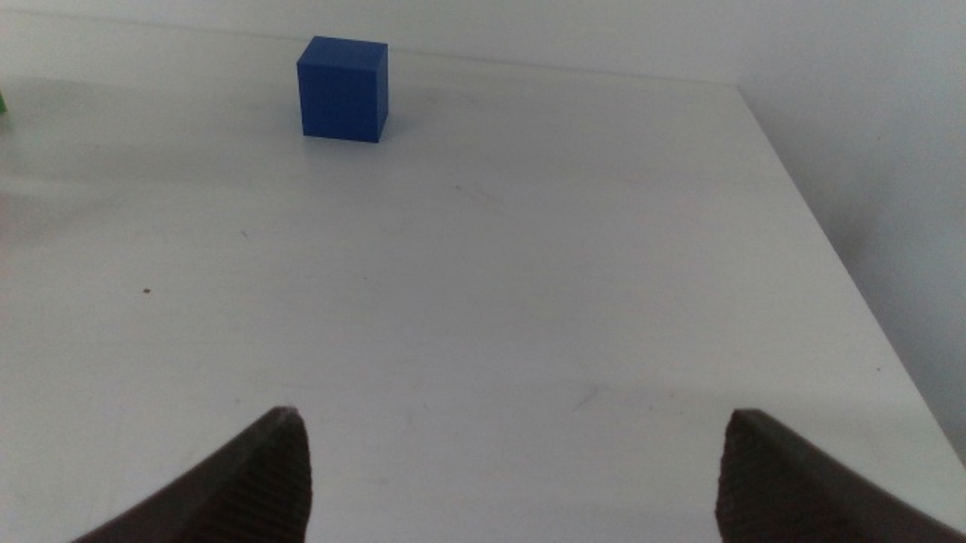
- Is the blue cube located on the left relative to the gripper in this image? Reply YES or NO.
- YES.
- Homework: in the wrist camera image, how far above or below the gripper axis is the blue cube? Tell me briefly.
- Move 0.047 meters up.
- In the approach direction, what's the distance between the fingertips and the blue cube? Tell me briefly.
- I'd say 0.358 meters.
